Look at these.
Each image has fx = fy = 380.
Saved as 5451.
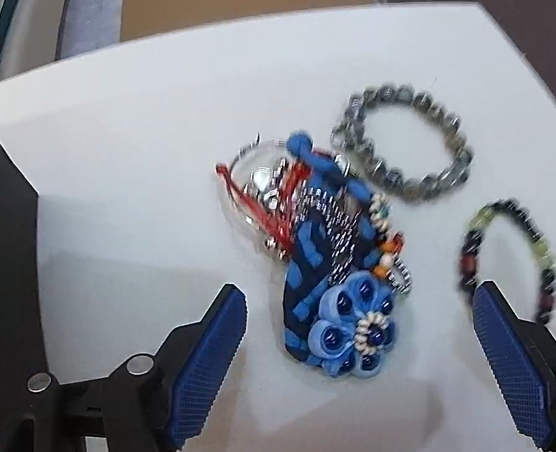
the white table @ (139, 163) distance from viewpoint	6 inches
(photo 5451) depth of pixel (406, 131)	7 inches
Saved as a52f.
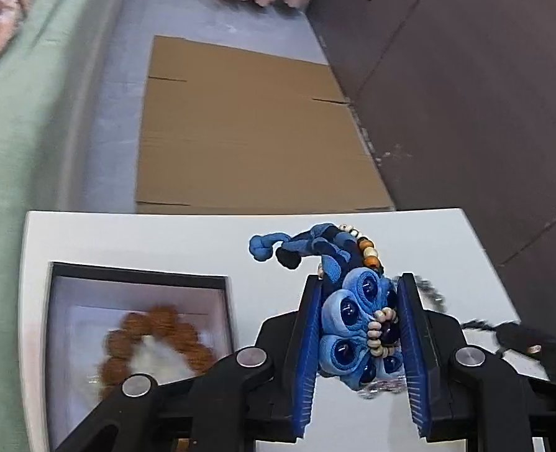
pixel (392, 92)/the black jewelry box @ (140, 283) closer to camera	The black jewelry box @ (140, 283)
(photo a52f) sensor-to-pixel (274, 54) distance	53 inches
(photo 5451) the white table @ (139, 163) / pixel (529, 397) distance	6 inches
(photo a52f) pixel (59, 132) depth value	16 inches
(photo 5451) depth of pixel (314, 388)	5 inches
